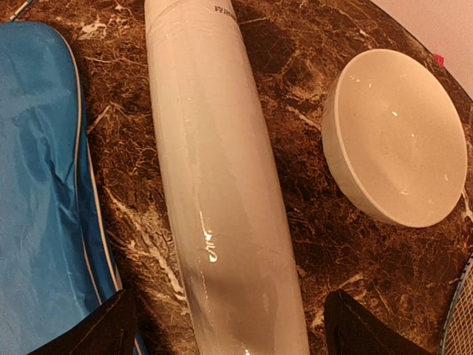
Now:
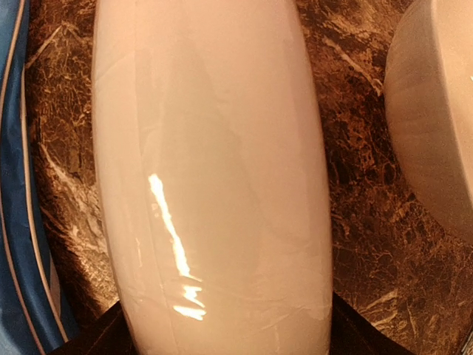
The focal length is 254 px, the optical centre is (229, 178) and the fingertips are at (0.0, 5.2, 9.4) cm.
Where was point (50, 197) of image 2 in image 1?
[113, 222]
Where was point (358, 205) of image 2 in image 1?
[318, 213]
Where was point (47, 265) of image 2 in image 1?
[114, 267]
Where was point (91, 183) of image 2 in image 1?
[144, 212]
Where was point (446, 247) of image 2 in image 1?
[400, 239]
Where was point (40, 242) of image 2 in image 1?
[109, 250]
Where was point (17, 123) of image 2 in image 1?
[88, 173]
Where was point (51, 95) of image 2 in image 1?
[110, 154]
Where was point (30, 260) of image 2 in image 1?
[103, 263]
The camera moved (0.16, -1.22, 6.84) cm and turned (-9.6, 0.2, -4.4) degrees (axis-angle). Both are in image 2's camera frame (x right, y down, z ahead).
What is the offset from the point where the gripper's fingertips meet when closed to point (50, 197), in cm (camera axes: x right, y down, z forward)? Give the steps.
In image 1: (113, 222)
Lens distortion: too large to triangulate
Depth by eye: about 10.1 cm
Right of the camera: about -8.6 cm
Down from the camera: about 0.9 cm
Offset = (right, down, depth) - fingertips = (-8.6, 0.9, 10.1) - (0.0, 5.2, 9.4) = (-8.6, -4.3, 0.7) cm
Would the fingertips close on that exact spot? no
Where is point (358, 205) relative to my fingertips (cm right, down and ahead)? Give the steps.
In image 1: (318, 213)
Lens distortion: too large to triangulate
Depth by eye: about 11.2 cm
Right of the camera: about 6.2 cm
Down from the camera: about 1.3 cm
Offset = (right, down, depth) - fingertips = (6.2, 1.3, 11.2) - (0.0, 5.2, 9.4) = (6.2, -3.9, 1.8) cm
Would the fingertips close on that exact spot? no
